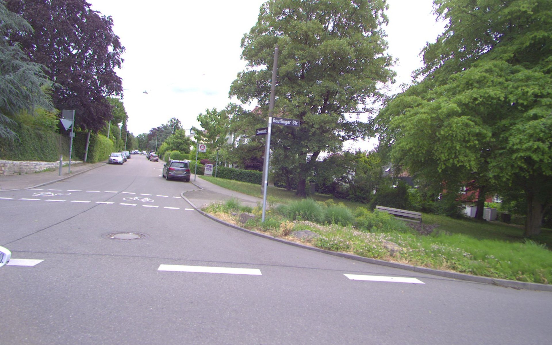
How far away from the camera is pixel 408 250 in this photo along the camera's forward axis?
633 centimetres

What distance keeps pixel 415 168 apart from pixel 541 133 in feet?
15.1

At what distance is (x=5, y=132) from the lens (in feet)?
45.2

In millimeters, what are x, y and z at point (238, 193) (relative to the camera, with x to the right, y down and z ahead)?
(-2502, 816, 18165)

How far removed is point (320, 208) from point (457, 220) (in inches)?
766

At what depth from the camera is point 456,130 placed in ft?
30.7

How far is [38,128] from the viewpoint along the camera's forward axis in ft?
72.7

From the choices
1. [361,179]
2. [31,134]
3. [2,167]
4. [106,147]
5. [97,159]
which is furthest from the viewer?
[106,147]

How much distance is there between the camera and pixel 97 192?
1215 centimetres

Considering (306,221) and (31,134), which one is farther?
(31,134)

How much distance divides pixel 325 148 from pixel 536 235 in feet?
36.2

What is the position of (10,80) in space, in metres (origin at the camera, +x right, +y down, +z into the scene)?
(-12.02, -4.33, 12.79)

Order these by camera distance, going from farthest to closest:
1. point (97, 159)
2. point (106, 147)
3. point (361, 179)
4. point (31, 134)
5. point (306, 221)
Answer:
1. point (106, 147)
2. point (97, 159)
3. point (361, 179)
4. point (31, 134)
5. point (306, 221)

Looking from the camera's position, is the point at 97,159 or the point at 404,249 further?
the point at 97,159

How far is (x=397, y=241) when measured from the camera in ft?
23.1

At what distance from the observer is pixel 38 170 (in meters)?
18.3

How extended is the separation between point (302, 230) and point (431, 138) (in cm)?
879

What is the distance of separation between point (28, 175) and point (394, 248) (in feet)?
63.5

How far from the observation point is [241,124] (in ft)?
67.8

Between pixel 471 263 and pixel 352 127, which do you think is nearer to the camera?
pixel 471 263

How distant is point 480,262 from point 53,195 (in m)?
13.2

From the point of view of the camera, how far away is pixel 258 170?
36835 millimetres

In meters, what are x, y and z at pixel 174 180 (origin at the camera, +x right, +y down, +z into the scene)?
(-8.35, 0.01, 23.00)
